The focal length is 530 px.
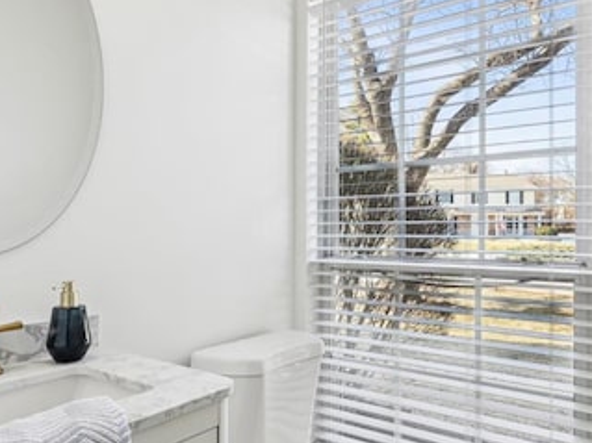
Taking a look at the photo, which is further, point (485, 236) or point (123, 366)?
point (485, 236)

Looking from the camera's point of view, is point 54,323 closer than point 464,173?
Yes

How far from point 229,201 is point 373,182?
526mm

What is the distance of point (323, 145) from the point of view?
79.2 inches

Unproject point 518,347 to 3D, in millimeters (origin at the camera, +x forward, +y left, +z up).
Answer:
(1566, -669, -378)

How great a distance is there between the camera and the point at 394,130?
1.84m

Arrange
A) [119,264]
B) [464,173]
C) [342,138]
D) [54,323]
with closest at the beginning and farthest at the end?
[54,323], [119,264], [464,173], [342,138]

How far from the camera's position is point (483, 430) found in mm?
1615

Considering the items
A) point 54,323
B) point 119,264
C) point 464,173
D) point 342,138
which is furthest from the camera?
point 342,138

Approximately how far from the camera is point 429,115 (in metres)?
1.75

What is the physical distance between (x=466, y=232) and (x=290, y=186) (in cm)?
67

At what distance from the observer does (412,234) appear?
5.85 ft

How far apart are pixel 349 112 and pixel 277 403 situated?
105 centimetres

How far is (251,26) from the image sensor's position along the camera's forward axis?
71.5 inches

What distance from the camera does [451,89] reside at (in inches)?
67.3

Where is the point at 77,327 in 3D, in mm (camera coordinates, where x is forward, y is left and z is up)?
(1177, 481, -233)

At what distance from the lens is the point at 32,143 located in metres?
1.23

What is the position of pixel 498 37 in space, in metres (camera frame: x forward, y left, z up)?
(1.61, -0.62, 0.56)

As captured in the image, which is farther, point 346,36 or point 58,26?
point 346,36

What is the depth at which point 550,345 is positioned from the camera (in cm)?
151

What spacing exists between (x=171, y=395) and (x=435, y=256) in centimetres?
104

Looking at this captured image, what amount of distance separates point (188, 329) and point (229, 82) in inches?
31.1

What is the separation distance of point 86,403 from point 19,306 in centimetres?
46
